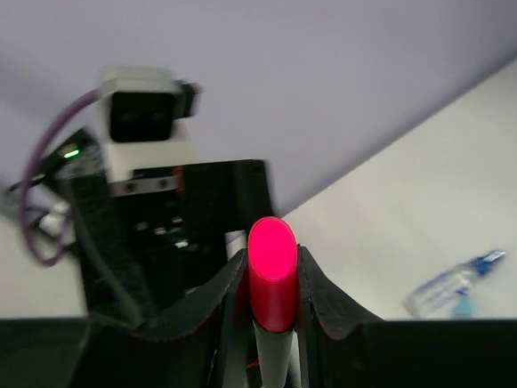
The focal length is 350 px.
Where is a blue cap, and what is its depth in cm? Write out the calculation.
Pixel: (483, 264)
Endpoints: (476, 270), (497, 250)
Size in pixels = sqrt((497 - 476)^2 + (270 - 250)^2) = 29 px
True size ≈ 3.9 cm
Distance from the camera = focal length * true size / size in pixels = 350 * 3.9 / 29 = 47.1 cm
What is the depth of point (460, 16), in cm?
66.8
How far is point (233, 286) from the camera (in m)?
0.103
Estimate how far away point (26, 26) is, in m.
0.493
